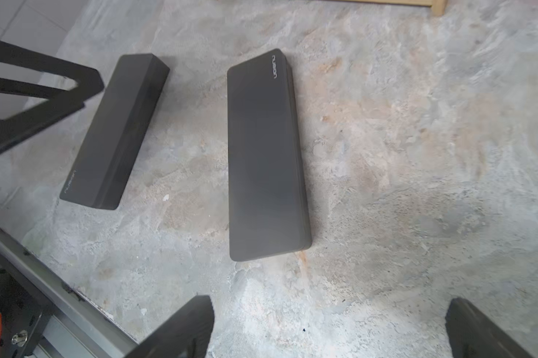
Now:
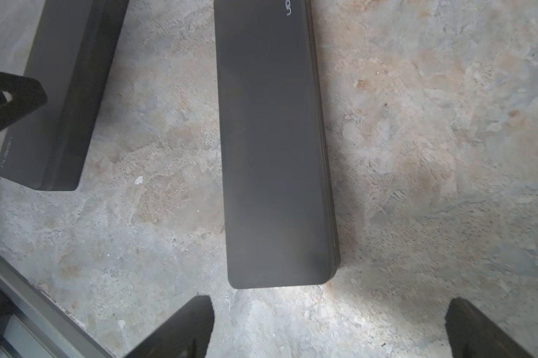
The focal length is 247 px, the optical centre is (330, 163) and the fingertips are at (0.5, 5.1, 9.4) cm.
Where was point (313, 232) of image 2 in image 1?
[290, 216]
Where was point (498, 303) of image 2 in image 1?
[421, 259]
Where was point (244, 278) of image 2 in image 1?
[241, 254]
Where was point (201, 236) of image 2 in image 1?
[210, 234]
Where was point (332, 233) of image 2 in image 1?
[306, 219]
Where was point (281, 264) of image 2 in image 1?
[271, 239]
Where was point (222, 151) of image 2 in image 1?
[229, 171]
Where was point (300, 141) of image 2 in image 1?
[282, 155]
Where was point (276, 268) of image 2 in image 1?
[267, 242]
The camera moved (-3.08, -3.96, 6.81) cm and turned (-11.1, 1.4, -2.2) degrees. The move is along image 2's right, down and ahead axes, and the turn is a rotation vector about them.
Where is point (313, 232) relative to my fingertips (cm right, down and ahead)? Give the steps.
Match in image 1: (290, 216)
Lens distortion: small
Without the rotation = (290, 216) rotated by (11.1, -1.4, 2.2) degrees = (284, 166)
Disparity in y = 166 - 232 = -66 px
Pixels from centre = 166 - 163 = 3 px
Depth = (focal length × move down - pixels from centre × move ahead) / disparity = (247 × (-3.96) - 3 × 6.81) / (-66) = (-978.12 - 20.43) / (-66) = -998.55 / (-66) = 15.1 cm
Right of the camera ≈ -1.0 cm
Down from the camera ≈ 4.0 cm
Offset = (right, down, depth) - fingertips = (-1.0, 4.0, 15.1) - (0.5, 5.1, 9.4) = (-1.5, -1.1, 5.7) cm
Between the fingers? no
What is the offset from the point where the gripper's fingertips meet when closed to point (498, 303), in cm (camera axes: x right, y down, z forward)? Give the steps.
Match in image 1: (421, 259)
Lens distortion: small
Without the rotation = (421, 259) rotated by (11.1, -1.4, 2.2) degrees = (407, 210)
Disparity in y = 210 - 303 = -93 px
Pixels from centre = 210 - 163 = 47 px
Depth = (focal length × move down - pixels from centre × move ahead) / disparity = (247 × (-3.96) - 47 × 6.81) / (-93) = (-978.12 - 320.07) / (-93) = -1298.19 / (-93) = 14.0 cm
Right of the camera ≈ 9.6 cm
Down from the camera ≈ 7.4 cm
Offset = (right, down, depth) - fingertips = (9.6, 7.4, 14.0) - (0.5, 5.1, 9.4) = (9.1, 2.3, 4.6) cm
Between the fingers? no
